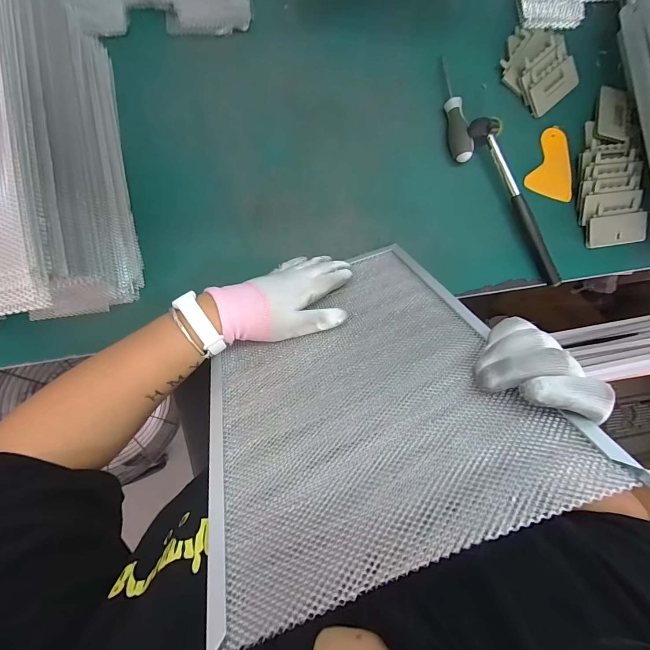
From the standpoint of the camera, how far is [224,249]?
0.473 meters

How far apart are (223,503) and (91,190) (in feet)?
1.164

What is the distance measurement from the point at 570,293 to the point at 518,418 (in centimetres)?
99.8

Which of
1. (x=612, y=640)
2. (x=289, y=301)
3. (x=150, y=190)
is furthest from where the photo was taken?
(x=150, y=190)

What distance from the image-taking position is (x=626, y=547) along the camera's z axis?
0.248 metres

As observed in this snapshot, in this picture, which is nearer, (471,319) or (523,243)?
(471,319)

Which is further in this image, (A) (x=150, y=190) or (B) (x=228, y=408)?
(A) (x=150, y=190)

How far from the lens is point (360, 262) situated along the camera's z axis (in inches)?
17.26

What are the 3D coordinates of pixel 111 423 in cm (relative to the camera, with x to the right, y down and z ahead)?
(-18.2, 8.4, 28.7)

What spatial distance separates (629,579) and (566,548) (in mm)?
32

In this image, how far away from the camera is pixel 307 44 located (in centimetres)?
46.2

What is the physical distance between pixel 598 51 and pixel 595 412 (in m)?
0.587

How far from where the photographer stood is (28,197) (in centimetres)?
28.0

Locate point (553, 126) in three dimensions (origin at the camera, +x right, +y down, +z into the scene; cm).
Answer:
(32.8, -28.5, 48.1)

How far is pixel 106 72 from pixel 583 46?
673 millimetres

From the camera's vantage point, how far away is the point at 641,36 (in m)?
0.428

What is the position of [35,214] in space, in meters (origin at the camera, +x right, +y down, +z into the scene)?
(-0.245, -0.094, 0.283)

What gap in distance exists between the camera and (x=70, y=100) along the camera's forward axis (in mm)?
359

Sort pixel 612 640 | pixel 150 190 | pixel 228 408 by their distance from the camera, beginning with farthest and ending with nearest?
pixel 150 190, pixel 228 408, pixel 612 640

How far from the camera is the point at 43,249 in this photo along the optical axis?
0.286m

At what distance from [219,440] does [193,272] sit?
10.85 inches

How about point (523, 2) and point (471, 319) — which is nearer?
point (471, 319)

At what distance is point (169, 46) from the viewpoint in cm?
44.3
